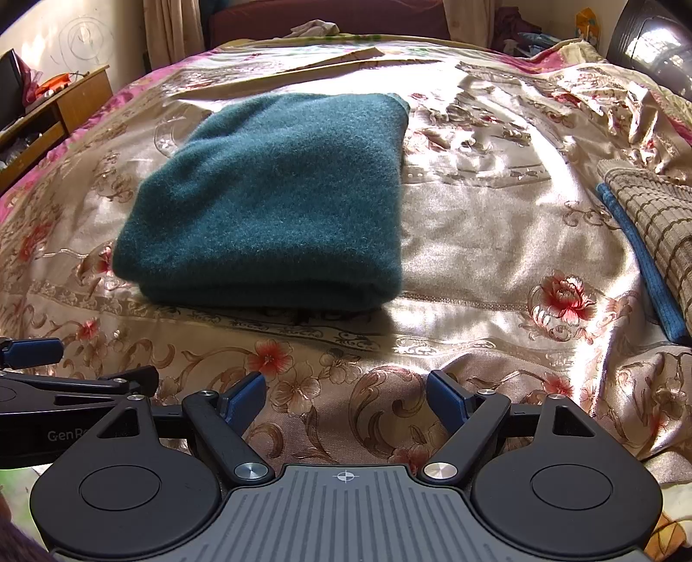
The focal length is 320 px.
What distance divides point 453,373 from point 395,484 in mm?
130

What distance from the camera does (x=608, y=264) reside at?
23.4cm

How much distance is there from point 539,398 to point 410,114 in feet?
1.405

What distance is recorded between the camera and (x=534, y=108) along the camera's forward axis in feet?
1.585

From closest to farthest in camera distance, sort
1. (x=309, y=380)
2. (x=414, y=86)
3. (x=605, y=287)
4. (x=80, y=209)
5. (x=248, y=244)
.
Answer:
(x=309, y=380)
(x=248, y=244)
(x=605, y=287)
(x=80, y=209)
(x=414, y=86)

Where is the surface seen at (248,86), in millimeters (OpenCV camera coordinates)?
(-206, -439, 541)

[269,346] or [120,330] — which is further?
[120,330]

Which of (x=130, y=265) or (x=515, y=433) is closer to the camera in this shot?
(x=515, y=433)

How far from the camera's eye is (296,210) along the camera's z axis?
0.680ft

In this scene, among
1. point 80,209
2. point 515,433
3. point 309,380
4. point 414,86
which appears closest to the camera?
point 515,433

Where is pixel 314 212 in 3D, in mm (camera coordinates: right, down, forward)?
(-22, -56, 204)

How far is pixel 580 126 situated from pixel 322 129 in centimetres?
56.4

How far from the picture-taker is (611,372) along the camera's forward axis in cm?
15.3

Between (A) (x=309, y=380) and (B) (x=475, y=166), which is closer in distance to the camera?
(A) (x=309, y=380)

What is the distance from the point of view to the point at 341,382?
17.0 cm

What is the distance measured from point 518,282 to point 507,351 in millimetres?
80

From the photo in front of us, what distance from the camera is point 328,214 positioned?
0.200m

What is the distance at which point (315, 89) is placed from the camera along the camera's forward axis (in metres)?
0.528

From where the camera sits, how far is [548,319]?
0.698 ft

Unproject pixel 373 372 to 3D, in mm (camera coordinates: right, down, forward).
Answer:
(14, 40, 172)

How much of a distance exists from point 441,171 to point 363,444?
0.947ft

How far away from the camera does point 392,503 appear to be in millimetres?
49

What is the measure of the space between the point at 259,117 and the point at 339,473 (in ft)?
1.103
